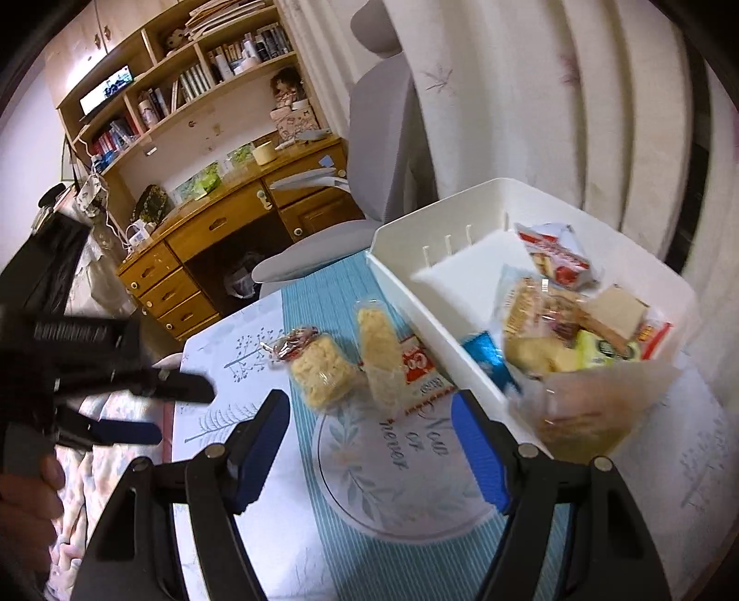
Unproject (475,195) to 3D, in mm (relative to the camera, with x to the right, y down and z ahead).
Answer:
(144, -169, 344)

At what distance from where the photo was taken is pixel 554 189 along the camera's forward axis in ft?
1.052

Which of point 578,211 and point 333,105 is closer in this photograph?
point 578,211

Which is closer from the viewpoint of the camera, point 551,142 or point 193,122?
point 551,142

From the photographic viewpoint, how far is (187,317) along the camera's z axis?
120.4 centimetres

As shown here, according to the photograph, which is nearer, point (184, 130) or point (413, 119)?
point (413, 119)

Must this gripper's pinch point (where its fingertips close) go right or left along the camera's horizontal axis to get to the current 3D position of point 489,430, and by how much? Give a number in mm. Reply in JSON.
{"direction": "right", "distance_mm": 40}

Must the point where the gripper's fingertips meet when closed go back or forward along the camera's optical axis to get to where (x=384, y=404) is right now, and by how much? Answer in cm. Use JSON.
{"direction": "forward", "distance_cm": 9.9}

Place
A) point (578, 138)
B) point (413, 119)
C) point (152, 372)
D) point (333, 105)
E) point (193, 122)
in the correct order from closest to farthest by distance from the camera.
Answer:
point (152, 372) < point (578, 138) < point (413, 119) < point (333, 105) < point (193, 122)

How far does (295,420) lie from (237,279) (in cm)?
136.4

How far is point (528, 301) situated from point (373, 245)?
0.187m

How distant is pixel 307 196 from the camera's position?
1.056 m

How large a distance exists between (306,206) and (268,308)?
0.797m

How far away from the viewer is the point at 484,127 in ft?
1.201

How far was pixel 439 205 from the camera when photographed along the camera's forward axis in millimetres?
332

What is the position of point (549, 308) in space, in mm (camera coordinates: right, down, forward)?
(164, -9, 222)

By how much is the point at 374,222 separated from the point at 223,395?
29.21 inches

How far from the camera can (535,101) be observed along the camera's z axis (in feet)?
0.806

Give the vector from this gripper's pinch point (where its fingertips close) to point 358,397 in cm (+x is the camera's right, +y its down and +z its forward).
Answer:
(-1.4, 4.6, 15.8)

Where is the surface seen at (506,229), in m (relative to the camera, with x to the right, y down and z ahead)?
(0.212, -0.139, 0.391)

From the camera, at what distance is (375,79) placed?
488 mm

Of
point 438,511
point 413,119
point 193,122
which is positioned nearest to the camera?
point 438,511

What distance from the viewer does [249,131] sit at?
117.8 centimetres

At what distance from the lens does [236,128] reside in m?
1.141

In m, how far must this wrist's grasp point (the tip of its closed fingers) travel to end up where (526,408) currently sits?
0.093

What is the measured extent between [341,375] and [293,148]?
1.159 m

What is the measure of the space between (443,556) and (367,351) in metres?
0.191
